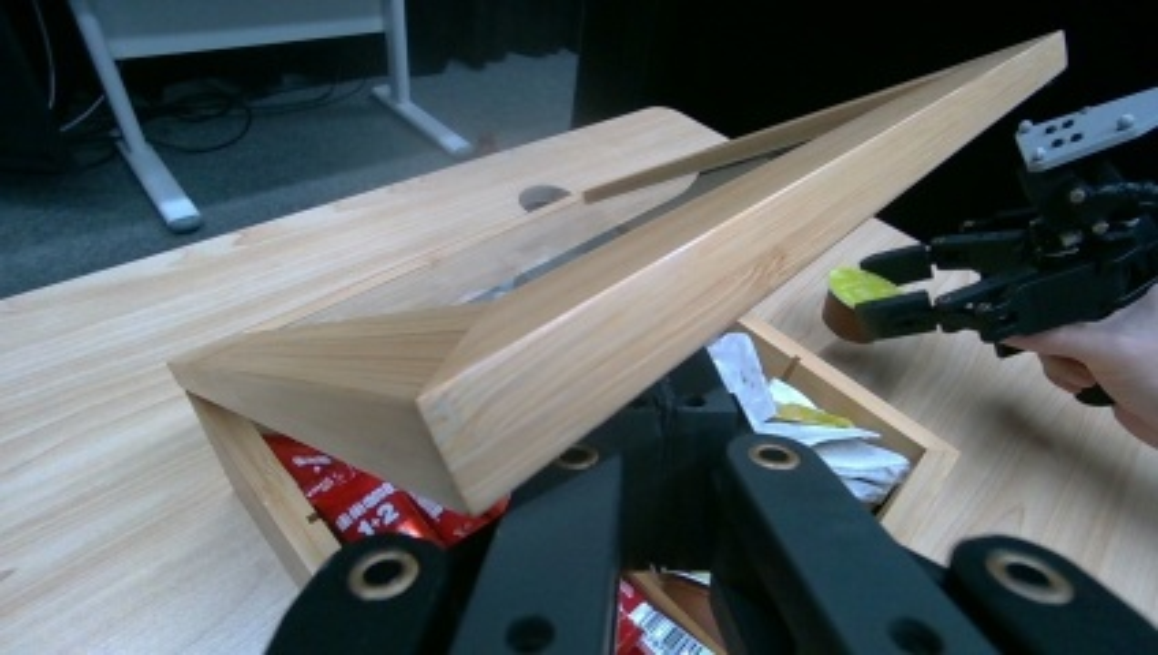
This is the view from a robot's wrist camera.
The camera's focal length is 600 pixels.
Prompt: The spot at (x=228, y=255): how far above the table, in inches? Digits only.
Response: 0.0

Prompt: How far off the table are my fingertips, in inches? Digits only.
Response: 7.3

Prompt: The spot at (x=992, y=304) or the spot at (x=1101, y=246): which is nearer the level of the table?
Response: spot at (x=992, y=304)

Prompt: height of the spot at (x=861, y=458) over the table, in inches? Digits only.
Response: 2.9

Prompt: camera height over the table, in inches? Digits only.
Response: 10.5

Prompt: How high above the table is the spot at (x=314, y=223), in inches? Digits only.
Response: 0.0

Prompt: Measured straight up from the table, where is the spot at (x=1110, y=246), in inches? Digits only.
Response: 5.4

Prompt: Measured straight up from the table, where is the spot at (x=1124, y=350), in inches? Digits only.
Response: 3.8

